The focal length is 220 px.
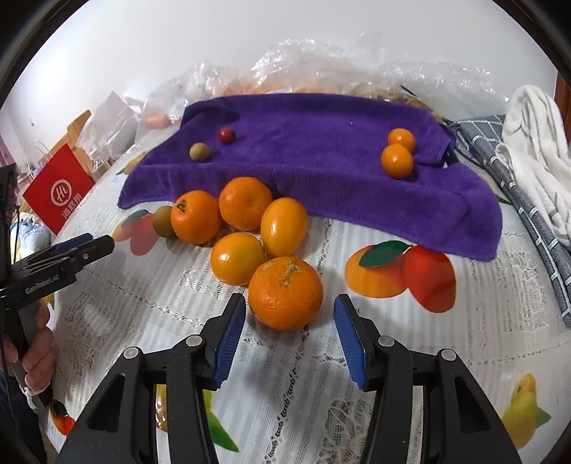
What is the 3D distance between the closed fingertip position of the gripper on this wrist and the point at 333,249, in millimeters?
48

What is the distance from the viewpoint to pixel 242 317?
0.362 feet

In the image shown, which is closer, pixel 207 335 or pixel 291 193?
pixel 207 335

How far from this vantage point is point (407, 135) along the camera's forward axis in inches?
7.44

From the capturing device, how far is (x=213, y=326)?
8.7cm

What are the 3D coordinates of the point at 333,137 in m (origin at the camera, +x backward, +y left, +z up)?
(-0.238, -0.052, 0.126)

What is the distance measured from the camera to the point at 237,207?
0.484 feet

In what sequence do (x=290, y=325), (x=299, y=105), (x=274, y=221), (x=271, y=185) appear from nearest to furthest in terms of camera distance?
(x=290, y=325)
(x=274, y=221)
(x=271, y=185)
(x=299, y=105)

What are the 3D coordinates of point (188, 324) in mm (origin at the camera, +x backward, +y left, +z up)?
(-126, 66, -54)

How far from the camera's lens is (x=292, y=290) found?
0.344ft

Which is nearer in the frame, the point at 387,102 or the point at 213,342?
the point at 213,342

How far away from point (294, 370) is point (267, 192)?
0.389ft

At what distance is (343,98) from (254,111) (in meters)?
0.139

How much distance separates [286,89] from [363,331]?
365mm

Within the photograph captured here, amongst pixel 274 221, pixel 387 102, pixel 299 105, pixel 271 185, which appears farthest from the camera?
pixel 299 105

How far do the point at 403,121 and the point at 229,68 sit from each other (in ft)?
1.103

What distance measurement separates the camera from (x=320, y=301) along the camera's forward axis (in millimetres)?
112

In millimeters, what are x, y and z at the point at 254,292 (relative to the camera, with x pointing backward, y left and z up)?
(-109, 18, -25)

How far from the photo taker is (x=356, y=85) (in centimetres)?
26.7

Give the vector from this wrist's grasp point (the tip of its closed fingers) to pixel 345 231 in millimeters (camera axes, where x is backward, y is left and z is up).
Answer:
(-29, -39, 45)

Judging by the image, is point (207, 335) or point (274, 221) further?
point (274, 221)

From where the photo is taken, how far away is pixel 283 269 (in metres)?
0.111

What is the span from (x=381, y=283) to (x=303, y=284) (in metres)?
0.058

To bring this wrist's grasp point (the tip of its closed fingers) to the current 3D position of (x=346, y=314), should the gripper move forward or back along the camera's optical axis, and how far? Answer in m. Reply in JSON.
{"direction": "back", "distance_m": 0.034}

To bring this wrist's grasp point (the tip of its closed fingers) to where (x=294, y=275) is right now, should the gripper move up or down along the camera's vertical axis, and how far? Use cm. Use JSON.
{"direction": "up", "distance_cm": 2.0}

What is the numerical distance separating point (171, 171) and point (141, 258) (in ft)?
0.280

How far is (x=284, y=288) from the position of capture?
10.5 cm
